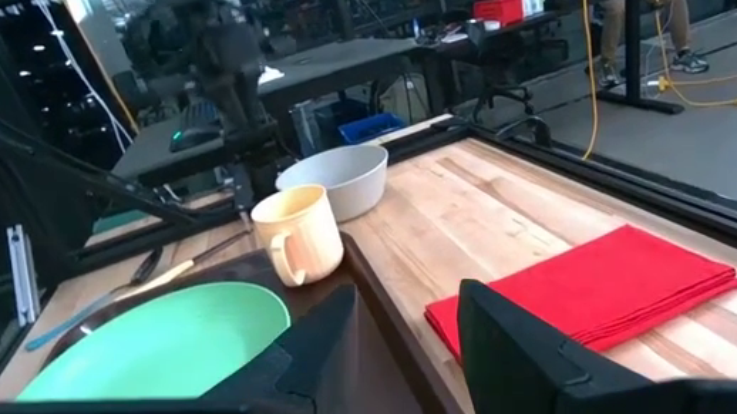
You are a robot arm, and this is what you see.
From the camera's perspective, if the gripper moves sideways to knock the tan mug aside, is the gripper side farthest from the tan mug its left or right? Answer in JSON. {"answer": "right"}
Coming at the tan mug from the side nearest the gripper: is that from the right or left in the image? Answer in JSON. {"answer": "right"}
